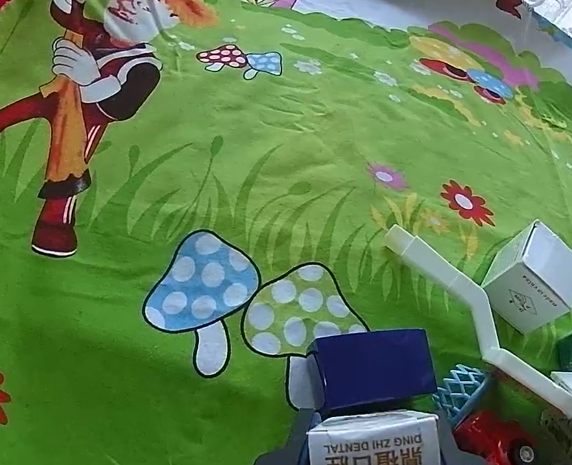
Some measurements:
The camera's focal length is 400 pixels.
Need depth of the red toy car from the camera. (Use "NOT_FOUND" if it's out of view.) 12.9 centimeters
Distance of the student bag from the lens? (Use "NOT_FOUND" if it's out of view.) NOT_FOUND
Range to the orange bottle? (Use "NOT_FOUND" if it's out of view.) NOT_FOUND
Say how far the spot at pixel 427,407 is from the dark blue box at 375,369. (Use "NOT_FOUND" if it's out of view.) 3.2 centimeters
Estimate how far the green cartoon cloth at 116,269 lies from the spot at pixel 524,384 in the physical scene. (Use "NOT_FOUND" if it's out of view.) 17.7 centimeters
